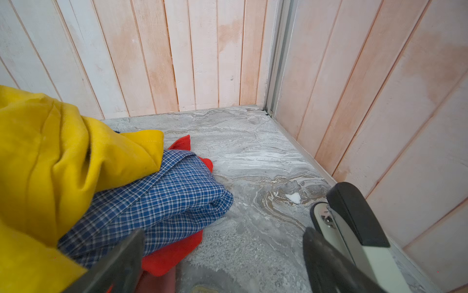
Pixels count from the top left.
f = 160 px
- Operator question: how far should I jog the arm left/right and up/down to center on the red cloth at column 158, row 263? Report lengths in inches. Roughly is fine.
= left by 2; down by 3
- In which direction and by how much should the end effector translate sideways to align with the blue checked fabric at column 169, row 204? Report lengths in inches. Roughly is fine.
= left by 2
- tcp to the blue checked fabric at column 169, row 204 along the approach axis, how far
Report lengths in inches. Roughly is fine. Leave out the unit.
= 2
